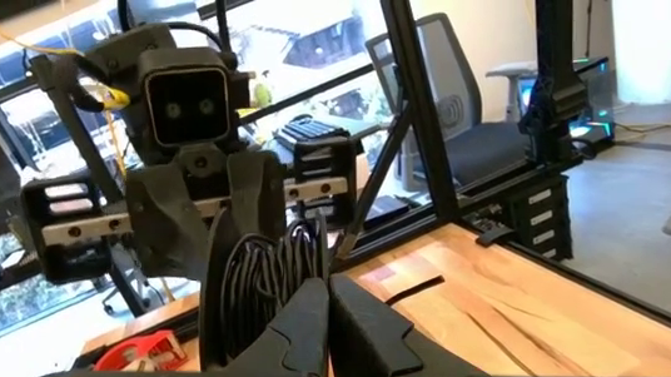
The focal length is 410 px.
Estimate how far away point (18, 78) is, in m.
2.78
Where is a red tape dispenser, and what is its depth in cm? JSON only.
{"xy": [149, 352], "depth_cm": 63.2}
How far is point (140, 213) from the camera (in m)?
0.20
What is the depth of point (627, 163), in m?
2.45
